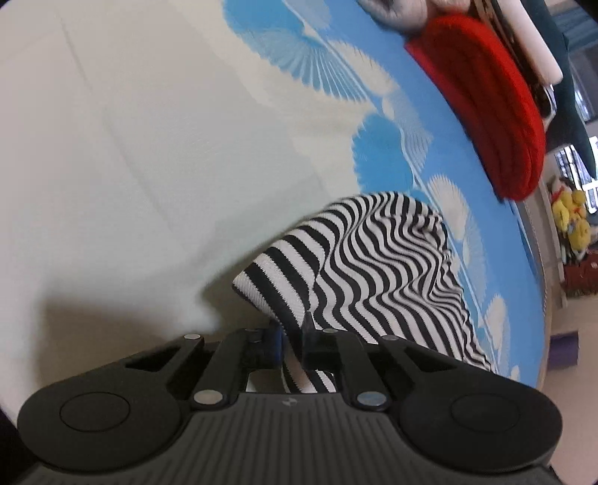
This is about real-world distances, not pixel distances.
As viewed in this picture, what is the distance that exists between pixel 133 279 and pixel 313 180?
7.76 inches

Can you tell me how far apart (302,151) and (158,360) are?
254 millimetres

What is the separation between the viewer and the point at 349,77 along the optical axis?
0.38 m

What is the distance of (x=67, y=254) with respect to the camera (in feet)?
0.50

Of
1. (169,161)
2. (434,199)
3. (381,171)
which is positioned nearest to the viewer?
(169,161)

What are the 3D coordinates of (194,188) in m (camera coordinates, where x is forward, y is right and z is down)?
(0.214, -0.083, -0.049)

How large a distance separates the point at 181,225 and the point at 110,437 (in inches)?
7.20

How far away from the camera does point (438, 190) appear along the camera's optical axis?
0.44m

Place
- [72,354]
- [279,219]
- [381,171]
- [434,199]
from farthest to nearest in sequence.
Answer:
[434,199], [381,171], [279,219], [72,354]

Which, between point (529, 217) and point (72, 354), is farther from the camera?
point (529, 217)

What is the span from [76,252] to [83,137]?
98mm

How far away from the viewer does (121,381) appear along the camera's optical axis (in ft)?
0.19

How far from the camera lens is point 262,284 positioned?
0.17 meters

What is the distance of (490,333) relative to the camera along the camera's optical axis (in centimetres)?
48.4

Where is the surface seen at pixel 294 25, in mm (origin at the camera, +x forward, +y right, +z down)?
(339, -1, -362)

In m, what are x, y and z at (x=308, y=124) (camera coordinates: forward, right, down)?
(0.297, 0.015, -0.143)

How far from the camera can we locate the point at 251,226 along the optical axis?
0.23 meters

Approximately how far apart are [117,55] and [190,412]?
31.8cm

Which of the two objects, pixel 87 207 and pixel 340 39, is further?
pixel 340 39

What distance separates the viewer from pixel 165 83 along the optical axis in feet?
0.70

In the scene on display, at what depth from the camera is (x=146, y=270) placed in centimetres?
18.3

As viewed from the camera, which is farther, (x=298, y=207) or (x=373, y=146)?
(x=373, y=146)

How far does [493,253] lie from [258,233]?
623mm
